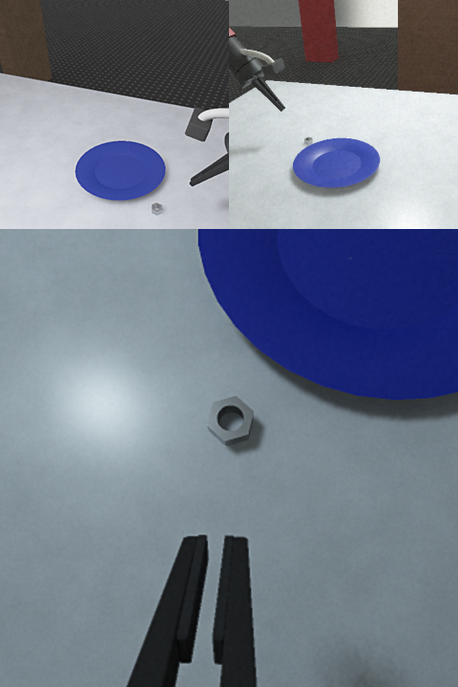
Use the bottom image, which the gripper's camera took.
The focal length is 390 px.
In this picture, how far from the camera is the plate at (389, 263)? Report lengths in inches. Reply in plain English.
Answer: The plate at (389, 263) appears at a camera distance of 7.8 inches.
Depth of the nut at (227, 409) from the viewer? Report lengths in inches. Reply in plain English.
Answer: Along the camera's viewing axis, the nut at (227, 409) is 7.2 inches out.
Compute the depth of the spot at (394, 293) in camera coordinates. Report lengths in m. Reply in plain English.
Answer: Along the camera's viewing axis, the spot at (394, 293) is 0.193 meters out.
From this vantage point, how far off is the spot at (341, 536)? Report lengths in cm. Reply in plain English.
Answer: From the viewpoint of this photo, the spot at (341, 536) is 17.5 centimeters away.
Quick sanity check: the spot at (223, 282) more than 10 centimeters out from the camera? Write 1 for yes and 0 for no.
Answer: 1
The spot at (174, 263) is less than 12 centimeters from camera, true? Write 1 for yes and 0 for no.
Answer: 0
